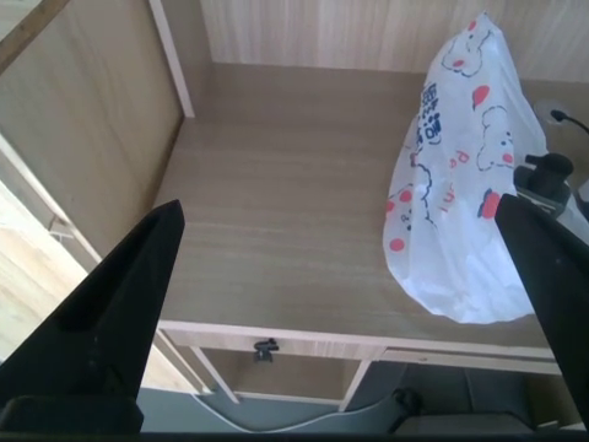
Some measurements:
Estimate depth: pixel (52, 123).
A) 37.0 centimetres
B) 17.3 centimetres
A

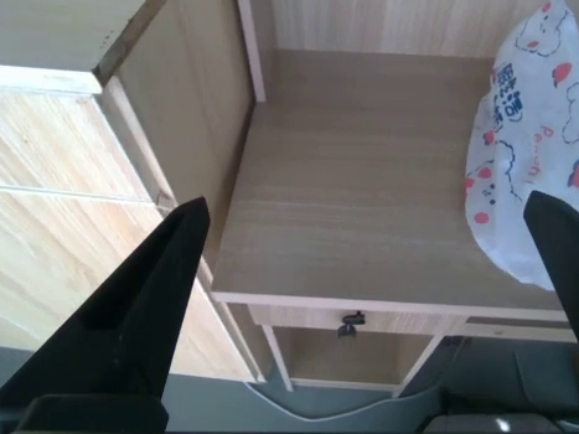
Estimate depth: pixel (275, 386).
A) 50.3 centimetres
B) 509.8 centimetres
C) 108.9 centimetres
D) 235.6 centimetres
C

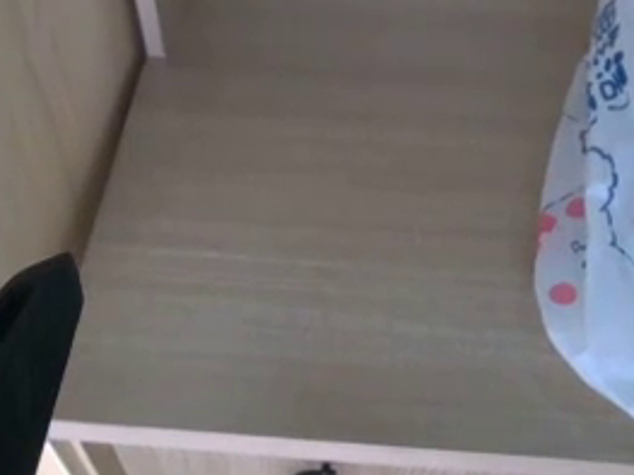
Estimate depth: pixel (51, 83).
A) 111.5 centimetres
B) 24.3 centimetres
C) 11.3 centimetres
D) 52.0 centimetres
D

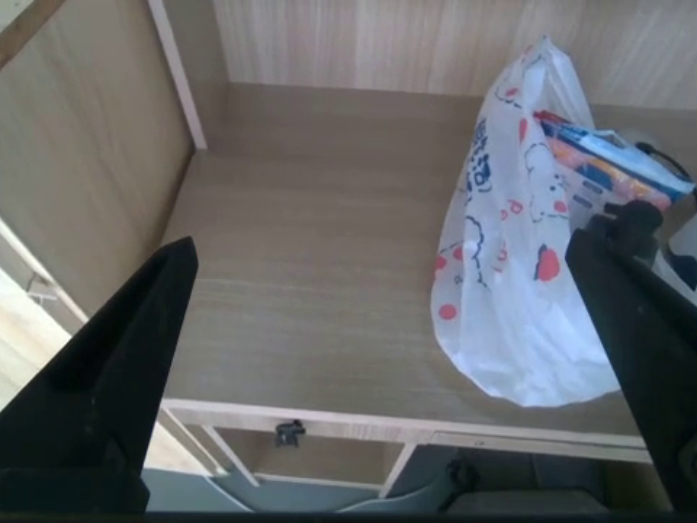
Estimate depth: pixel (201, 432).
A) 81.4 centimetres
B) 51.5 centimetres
A

